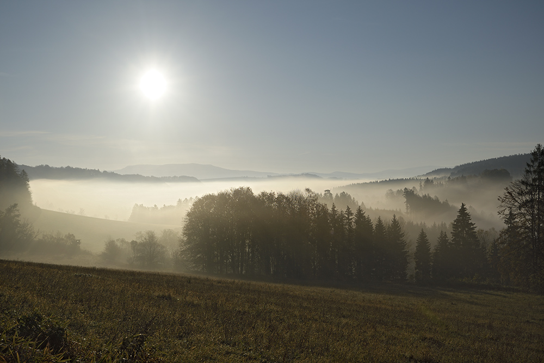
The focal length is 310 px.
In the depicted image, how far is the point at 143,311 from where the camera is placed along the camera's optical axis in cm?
1182

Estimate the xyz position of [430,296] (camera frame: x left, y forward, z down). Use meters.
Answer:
(-19.90, 38.44, 14.52)

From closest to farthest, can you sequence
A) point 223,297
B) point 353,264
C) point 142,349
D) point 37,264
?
1. point 142,349
2. point 223,297
3. point 37,264
4. point 353,264

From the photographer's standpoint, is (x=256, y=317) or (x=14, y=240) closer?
(x=256, y=317)

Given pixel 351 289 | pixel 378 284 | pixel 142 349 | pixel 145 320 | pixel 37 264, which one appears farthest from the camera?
pixel 378 284

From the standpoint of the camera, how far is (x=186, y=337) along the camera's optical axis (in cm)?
986

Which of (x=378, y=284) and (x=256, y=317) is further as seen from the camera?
(x=378, y=284)

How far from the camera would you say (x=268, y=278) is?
167 ft

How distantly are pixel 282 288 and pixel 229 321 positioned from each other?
19019 mm

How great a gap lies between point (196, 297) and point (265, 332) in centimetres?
627

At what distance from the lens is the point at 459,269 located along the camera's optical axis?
7094 centimetres

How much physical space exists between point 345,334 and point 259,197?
4761cm

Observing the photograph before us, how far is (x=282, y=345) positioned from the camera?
10.7 m

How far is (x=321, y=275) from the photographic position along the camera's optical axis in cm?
6394

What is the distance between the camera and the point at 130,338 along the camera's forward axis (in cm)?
663

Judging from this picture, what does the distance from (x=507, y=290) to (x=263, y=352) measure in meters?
54.7

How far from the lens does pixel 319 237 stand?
61.7 metres

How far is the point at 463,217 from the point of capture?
7281 cm

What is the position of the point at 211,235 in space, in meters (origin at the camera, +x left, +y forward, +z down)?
(11.91, 59.94, 10.68)

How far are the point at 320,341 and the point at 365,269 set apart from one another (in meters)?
59.9

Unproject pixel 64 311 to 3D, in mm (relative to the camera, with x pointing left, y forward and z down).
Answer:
(7022, 10328, 4399)

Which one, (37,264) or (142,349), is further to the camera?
(37,264)

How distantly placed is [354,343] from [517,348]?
9377mm
